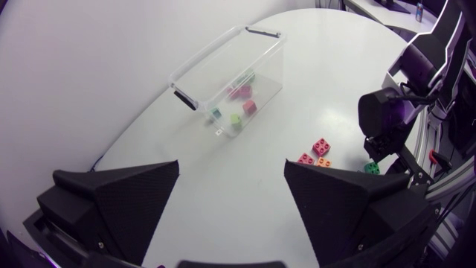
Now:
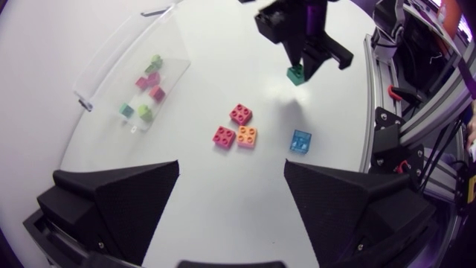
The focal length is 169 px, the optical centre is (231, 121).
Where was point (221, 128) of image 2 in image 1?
[305, 155]
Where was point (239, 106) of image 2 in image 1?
[322, 140]
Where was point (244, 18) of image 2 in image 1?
[330, 54]
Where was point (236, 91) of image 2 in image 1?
[320, 125]
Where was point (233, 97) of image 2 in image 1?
[318, 131]
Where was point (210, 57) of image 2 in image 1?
[300, 87]
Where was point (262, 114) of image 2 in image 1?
[337, 151]
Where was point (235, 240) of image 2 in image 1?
[288, 246]
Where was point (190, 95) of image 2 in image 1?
[280, 118]
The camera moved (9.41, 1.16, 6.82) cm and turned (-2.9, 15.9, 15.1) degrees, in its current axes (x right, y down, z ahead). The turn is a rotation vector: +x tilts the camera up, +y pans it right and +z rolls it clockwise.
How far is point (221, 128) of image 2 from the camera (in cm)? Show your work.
Same point in image 1: (305, 155)
Lens distortion: too large to triangulate
Depth by eye ~ 31.0 cm
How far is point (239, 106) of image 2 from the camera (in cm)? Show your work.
Same point in image 1: (322, 140)
Lens distortion: too large to triangulate
Depth by eye ~ 32.3 cm
